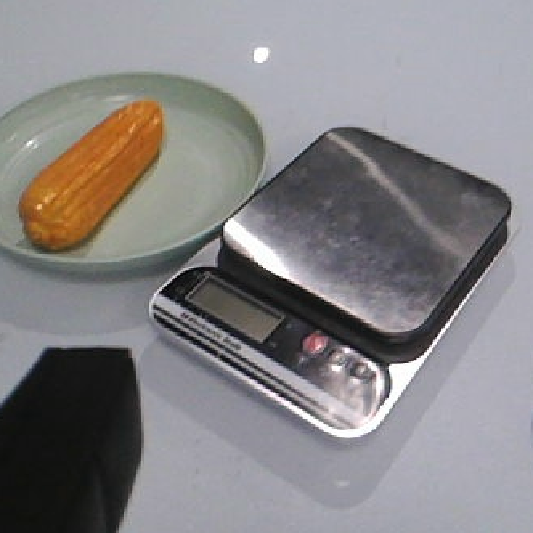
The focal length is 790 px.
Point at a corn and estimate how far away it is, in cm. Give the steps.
Position in the image: (76, 191)
Endpoints: (70, 147), (121, 199)
Apparent span = sqrt((121 - 70)**2 + (199 - 147)**2) = 73 px
True span ~ 4.5 cm
Distance = focal length * true span / apparent span = 790 * 4.5 / 73 = 48.7 cm
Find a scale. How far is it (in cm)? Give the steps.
Position in the image: (336, 280)
Endpoints: (246, 204), (440, 335)
Apparent span = sqrt((440 - 246)**2 + (335 - 204)**2) = 234 px
True span ~ 13.9 cm
Distance = focal length * true span / apparent span = 790 * 13.9 / 234 = 46.9 cm
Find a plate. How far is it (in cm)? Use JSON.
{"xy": [207, 167], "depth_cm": 54.9}
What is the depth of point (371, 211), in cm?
47.0
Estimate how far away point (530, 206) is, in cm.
53.4
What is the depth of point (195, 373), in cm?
42.6
